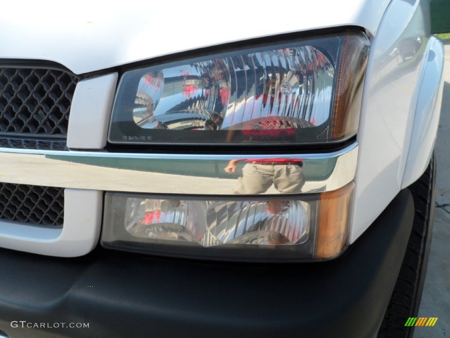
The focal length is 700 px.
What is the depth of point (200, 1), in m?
1.268
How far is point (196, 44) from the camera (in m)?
1.209
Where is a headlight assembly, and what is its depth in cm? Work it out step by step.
Position in the image: (247, 95)
Edge pixels: (112, 113), (361, 81)
Size in pixels = sqrt((361 - 112)**2 + (113 - 81)**2) = 251 px
Real size ~ 43.0 cm
Distance = focal length * real size / size in pixels = 700 * 43.0 / 251 = 119.9 cm
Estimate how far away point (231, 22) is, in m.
1.205
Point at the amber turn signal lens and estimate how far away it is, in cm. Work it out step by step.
Position in the image: (333, 222)
Edge pixels: (326, 258), (348, 184)
Size in pixels = sqrt((348 - 326)**2 + (258 - 184)**2) = 77 px
Real size ~ 13.3 cm
Distance = focal length * real size / size in pixels = 700 * 13.3 / 77 = 120.9 cm
